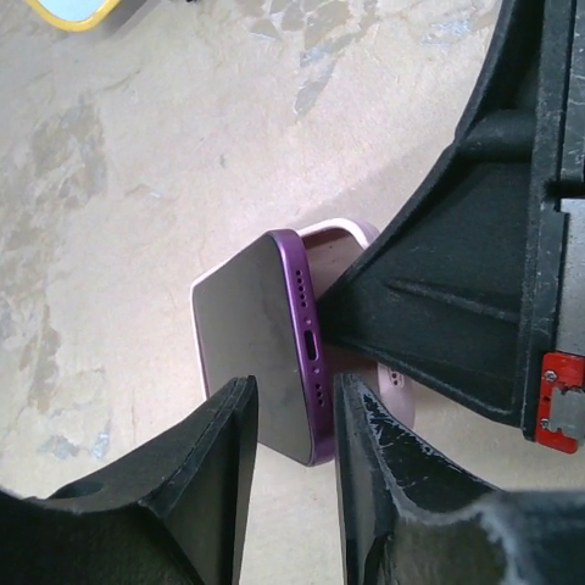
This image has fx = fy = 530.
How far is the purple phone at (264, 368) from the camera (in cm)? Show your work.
Actual span ≈ 6.9 cm
Edge pixels: (243, 249), (279, 451)
Span in pixels = √((279 - 243)² + (451 - 249)²) = 205 px
Distance = focal length · actual span / span in pixels = 530 · 6.9 / 205 = 17.8 cm
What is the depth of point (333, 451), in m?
0.155
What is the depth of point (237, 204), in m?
0.294
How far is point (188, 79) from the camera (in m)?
0.320
